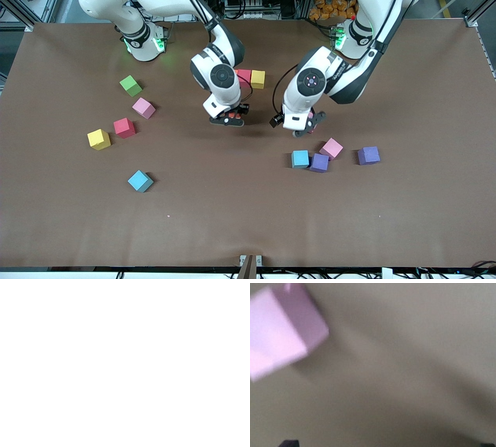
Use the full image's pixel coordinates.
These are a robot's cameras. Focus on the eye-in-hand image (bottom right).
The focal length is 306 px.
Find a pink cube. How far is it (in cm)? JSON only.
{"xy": [270, 330], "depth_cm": 25.1}
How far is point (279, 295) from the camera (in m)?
0.251
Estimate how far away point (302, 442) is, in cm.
36.0
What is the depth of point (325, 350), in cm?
32.0
